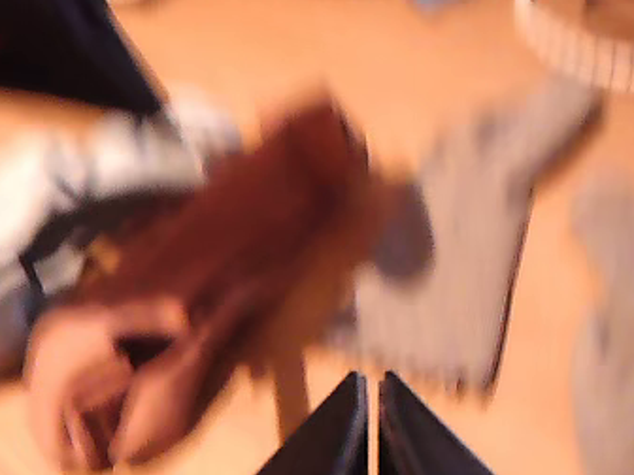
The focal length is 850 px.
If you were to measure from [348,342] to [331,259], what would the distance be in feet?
0.20

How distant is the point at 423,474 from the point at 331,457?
0.037 ft

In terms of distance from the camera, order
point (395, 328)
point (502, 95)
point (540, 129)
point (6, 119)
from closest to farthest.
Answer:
point (395, 328) < point (540, 129) < point (502, 95) < point (6, 119)

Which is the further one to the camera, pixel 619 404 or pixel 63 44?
pixel 619 404

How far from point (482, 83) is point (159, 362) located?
0.28 m

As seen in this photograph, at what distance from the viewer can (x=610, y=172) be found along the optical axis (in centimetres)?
48.5

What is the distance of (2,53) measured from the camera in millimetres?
284

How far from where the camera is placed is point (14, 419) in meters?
0.44

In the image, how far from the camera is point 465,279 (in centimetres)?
43.8

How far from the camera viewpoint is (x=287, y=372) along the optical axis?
429 mm

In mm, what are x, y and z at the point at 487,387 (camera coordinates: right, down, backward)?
(80, 70, -399)

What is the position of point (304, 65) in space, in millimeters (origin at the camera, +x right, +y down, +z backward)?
(-9, -123, -605)

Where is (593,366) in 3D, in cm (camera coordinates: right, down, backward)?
(12.9, 6.0, -39.4)

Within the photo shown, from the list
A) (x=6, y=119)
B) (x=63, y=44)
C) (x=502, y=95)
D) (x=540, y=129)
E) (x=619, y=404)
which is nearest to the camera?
(x=63, y=44)

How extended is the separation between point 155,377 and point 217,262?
0.238 feet

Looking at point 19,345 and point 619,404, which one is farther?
point 19,345

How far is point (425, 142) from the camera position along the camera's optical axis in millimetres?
530

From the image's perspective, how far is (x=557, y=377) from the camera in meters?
0.40

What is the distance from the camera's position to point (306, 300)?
1.500 ft

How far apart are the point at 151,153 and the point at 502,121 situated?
0.21 m

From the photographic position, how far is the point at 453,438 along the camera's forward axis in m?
0.11

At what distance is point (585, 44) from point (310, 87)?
0.19m

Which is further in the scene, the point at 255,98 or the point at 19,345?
the point at 255,98
